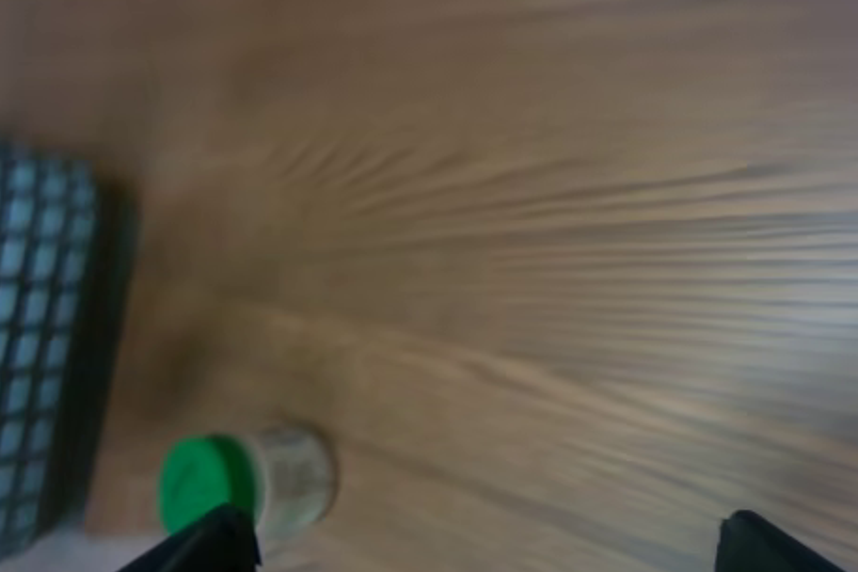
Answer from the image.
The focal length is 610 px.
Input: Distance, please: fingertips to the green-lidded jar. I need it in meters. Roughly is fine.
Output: 0.30 m.
